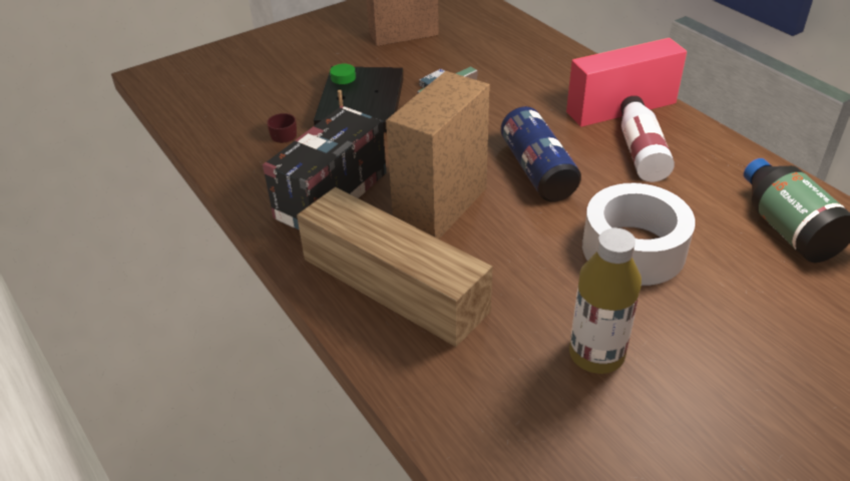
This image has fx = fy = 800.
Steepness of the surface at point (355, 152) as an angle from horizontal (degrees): 90
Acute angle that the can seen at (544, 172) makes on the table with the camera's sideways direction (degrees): 74
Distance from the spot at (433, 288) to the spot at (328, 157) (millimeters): 223
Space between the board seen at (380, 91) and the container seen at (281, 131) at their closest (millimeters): 22
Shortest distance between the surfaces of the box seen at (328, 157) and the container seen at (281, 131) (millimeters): 83
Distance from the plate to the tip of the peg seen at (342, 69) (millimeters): 12
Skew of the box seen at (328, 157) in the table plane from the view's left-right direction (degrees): 56
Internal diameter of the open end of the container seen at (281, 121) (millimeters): 35
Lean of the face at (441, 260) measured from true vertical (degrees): 90
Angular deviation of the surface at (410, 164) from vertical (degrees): 0
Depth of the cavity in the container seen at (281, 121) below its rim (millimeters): 18
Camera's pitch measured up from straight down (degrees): 48
